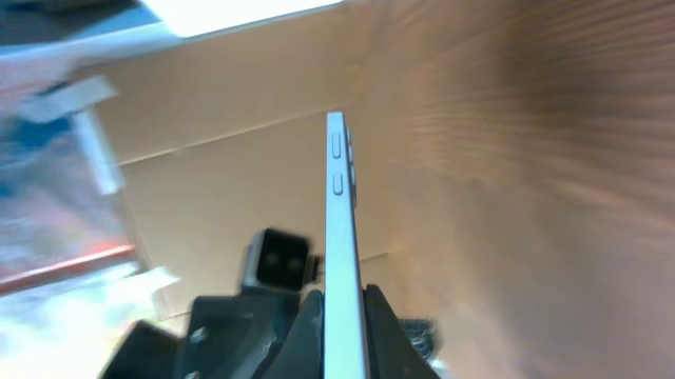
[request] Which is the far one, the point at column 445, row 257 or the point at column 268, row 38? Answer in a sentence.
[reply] Checking the point at column 445, row 257 against the point at column 268, row 38, the farther from the camera turns out to be the point at column 268, row 38.
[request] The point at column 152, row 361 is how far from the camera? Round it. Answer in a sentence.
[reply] From the look of it, the point at column 152, row 361 is 23 cm from the camera.
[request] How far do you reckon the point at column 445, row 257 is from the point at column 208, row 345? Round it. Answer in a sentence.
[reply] Going straight from the point at column 445, row 257 to the point at column 208, row 345 covers 42 cm.
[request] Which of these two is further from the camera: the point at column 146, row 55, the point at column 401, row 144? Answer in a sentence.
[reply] Comparing the point at column 401, row 144 and the point at column 146, row 55, the more distant object is the point at column 146, row 55.
